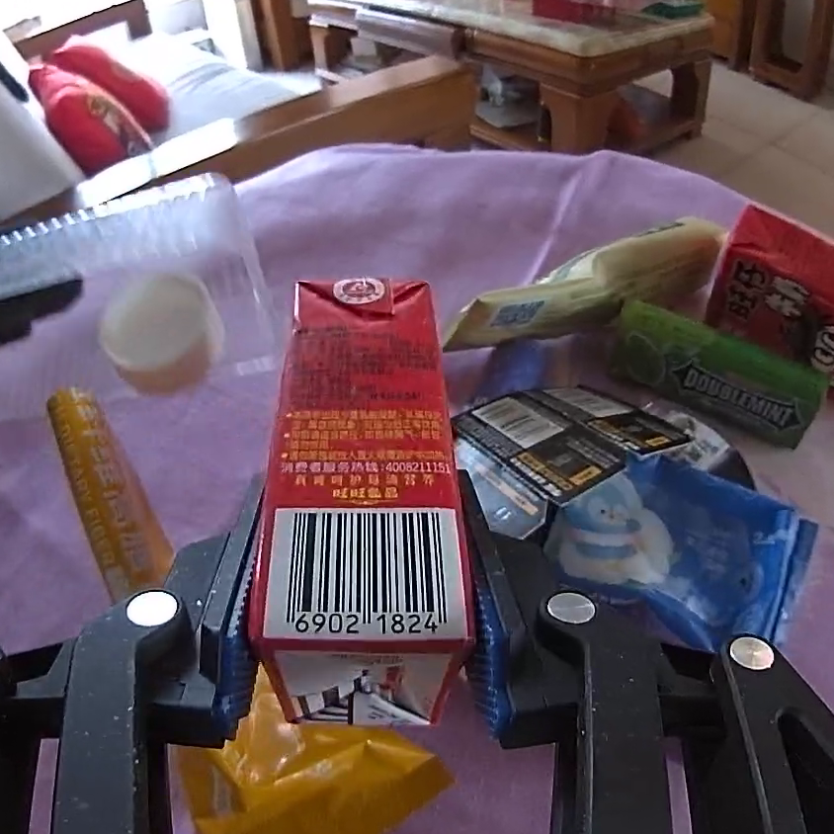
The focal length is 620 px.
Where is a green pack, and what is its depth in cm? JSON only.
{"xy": [691, 363], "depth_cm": 18.9}
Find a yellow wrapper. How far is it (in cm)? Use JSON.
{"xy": [285, 800], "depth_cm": 11.6}
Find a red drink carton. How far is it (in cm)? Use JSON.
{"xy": [361, 622], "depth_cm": 7.7}
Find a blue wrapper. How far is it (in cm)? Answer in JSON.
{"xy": [680, 542], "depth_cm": 14.4}
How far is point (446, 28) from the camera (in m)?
1.66
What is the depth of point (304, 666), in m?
0.08
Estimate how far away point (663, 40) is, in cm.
144.7
